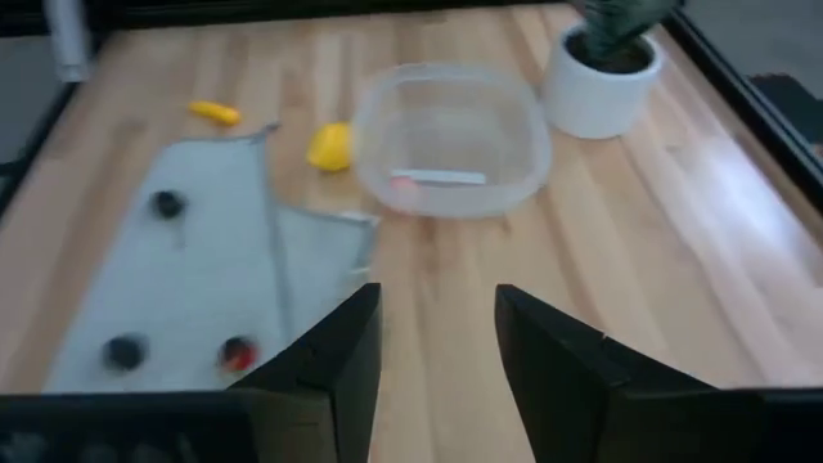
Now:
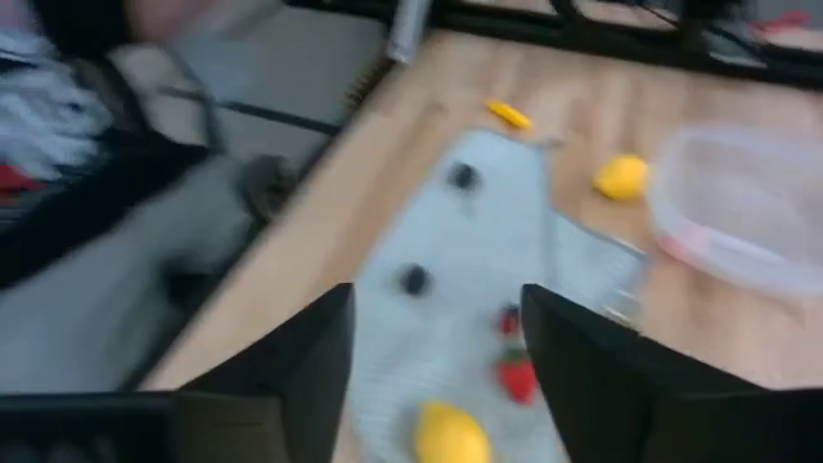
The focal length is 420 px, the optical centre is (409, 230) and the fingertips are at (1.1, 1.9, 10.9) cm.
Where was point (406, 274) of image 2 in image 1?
[110, 349]
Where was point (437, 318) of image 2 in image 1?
[158, 386]
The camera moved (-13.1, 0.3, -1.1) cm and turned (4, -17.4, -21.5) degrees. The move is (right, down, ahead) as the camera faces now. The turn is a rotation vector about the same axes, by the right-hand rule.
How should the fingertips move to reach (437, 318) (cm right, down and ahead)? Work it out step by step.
Match in image 1: (158, 386)
Lens distortion: small
With the camera's turn undone = (158, 386) rotated by (-4, 17.4, 21.5) degrees = (265, 326)
Shift in x = 265 − 437 = -172 px
Pixels from centre = 265 − 409 = -144 px
Depth = (focal length × move right − pixels from centre × move ahead) ÷ shift = (420 × (-13.1) − (-144) × (-1.1)) ÷ (-172) = (-5502 − 158.4) ÷ (-172) = -5660.4 ÷ (-172) = 32.9 cm
Right of the camera = (x − centre x) × depth ÷ focal length = (437 − 409) × 32.9 ÷ 420 = 2.2 cm
Down from the camera = (y − centre y) × depth ÷ focal length = (318 − 230) × 32.9 ÷ 420 = 6.9 cm
From the fingertips = (right, down, depth) − fingertips = (2.2, 6.9, 32.9) − (1.1, 1.9, 10.9) = (1.1, 5.0, 22.0) cm
Would closing now pinch that exact spot? no
